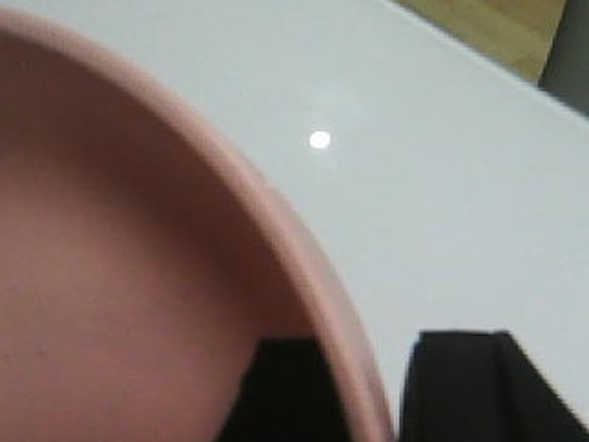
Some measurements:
how far away is the point at (236, 349) from the camera in this shot
a. 12.7 inches
b. 5.9 inches
c. 27.3 inches
d. 2.8 inches
b.

Estimate depth: the point at (103, 6).
a. 7.2 inches
b. 47.4 inches
c. 25.2 inches
d. 13.4 inches
c.

In this picture, how far from the camera is the point at (361, 404)?
a. 3.7 inches
b. 6.4 inches
c. 11.1 inches
a.

From the point at (137, 419), how far is the point at (15, 269)?
a. 1.3 inches
b. 0.8 inches
a.

